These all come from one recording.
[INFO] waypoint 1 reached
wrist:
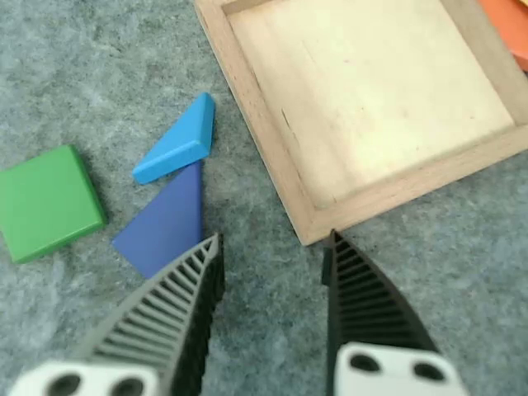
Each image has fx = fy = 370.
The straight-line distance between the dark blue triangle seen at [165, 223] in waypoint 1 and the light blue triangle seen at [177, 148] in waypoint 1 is 3.0 cm.
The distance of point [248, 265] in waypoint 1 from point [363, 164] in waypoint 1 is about 7.0 cm.
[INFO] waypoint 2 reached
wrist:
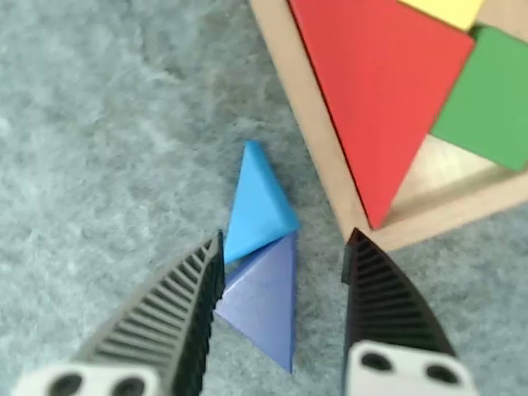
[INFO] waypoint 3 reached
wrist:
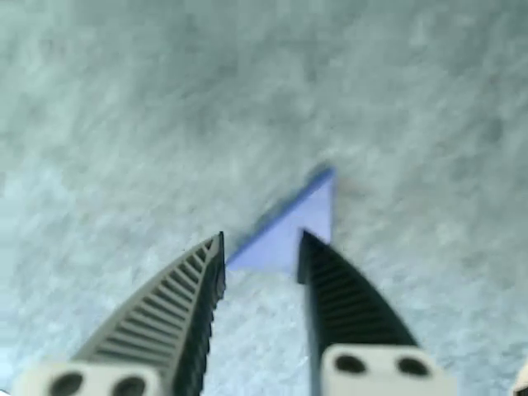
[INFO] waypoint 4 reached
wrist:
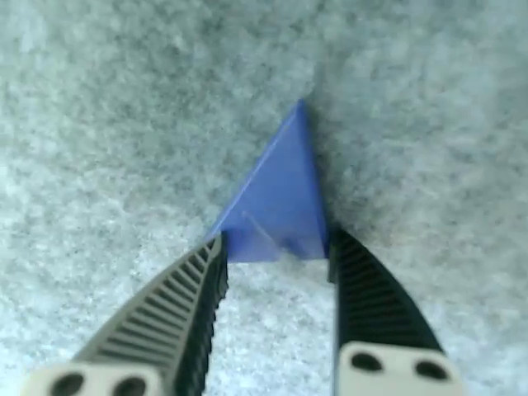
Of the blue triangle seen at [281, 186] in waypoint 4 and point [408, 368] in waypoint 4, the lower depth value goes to point [408, 368] in waypoint 4.
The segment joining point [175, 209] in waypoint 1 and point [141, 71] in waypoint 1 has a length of 6.8 cm.
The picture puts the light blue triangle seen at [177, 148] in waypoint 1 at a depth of 14.8 cm.
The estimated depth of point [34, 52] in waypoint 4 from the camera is 11.0 cm.
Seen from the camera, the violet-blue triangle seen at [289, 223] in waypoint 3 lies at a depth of 15.9 cm.
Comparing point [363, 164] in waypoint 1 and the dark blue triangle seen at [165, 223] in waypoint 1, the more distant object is point [363, 164] in waypoint 1.
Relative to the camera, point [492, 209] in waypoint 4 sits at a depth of 11.4 cm.
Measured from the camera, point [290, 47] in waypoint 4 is 10.3 cm away.
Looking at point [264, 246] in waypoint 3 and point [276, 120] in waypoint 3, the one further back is point [264, 246] in waypoint 3.
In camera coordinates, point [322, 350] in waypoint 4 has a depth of 15.8 cm.
